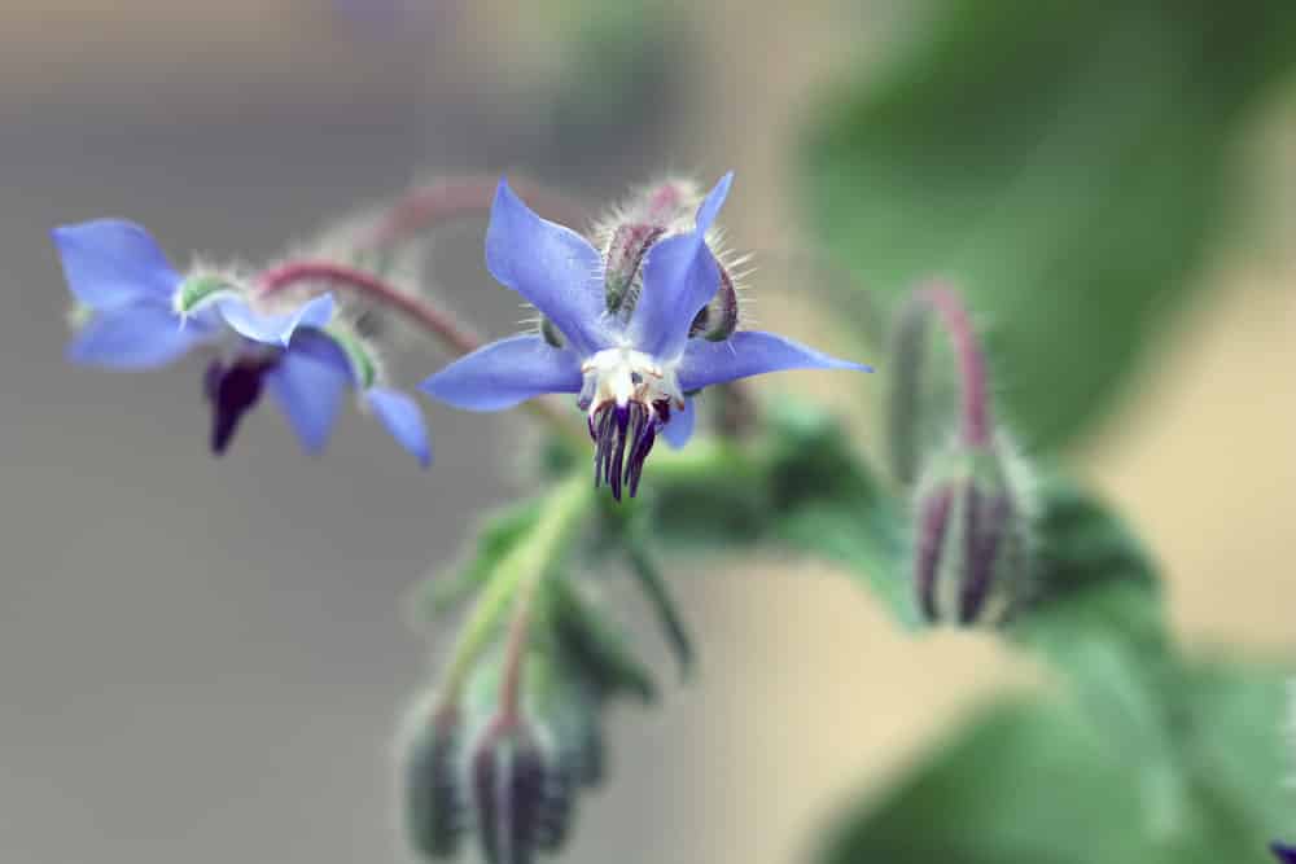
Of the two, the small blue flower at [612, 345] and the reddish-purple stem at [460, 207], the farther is the reddish-purple stem.
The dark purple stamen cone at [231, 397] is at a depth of 13.2 cm.
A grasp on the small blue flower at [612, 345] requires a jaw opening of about 2.3 cm.
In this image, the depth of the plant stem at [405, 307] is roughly 13.5 cm.
